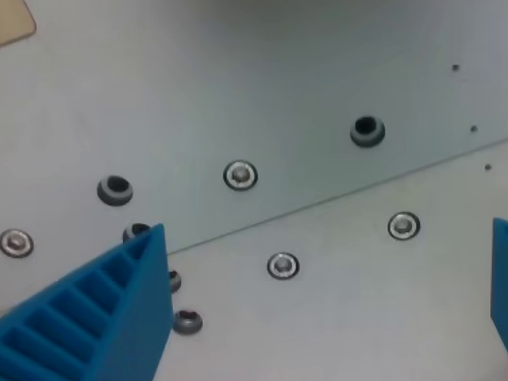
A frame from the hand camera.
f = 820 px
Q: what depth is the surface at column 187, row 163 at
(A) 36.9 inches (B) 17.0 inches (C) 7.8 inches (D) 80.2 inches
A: B
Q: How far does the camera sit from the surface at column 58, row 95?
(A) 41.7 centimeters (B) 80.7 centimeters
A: A
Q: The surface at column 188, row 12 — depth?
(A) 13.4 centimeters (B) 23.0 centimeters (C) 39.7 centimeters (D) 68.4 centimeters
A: C
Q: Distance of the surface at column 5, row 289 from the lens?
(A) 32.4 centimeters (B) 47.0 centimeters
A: B
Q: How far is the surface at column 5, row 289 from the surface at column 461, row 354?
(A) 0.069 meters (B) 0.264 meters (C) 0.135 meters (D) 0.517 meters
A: B
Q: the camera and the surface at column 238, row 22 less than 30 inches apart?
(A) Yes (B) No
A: A
